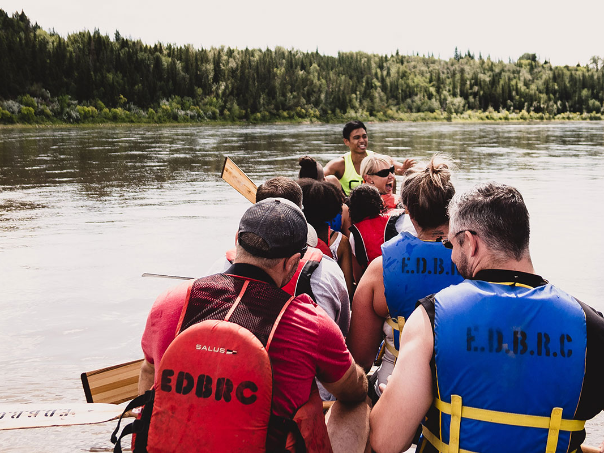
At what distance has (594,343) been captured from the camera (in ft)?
5.68

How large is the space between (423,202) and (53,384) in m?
3.48

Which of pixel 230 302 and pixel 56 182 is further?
pixel 56 182

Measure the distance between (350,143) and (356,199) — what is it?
10.2 feet

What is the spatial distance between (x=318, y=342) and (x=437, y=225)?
1.27m

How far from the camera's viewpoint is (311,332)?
74.8 inches

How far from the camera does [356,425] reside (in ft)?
7.35

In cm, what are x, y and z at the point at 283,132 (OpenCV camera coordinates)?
(-205, -1034, 6013)

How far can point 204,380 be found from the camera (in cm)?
174

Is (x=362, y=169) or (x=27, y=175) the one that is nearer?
(x=362, y=169)

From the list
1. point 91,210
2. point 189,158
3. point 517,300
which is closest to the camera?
point 517,300

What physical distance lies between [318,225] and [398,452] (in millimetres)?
2300

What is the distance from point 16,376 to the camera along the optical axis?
468 centimetres

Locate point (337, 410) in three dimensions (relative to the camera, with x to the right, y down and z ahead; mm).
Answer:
(152, 782, 2313)

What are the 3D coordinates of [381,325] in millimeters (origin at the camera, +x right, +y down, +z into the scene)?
(440, 548, 3011)

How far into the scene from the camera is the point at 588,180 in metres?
17.9

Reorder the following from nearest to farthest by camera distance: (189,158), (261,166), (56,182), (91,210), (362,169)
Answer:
(362,169), (91,210), (56,182), (261,166), (189,158)

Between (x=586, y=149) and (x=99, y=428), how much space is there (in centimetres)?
3340

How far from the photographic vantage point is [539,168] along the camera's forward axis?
71.6 feet

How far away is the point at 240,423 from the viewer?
1.73m

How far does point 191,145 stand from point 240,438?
37930mm

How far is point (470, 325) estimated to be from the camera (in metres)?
1.75

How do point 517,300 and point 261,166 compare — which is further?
point 261,166
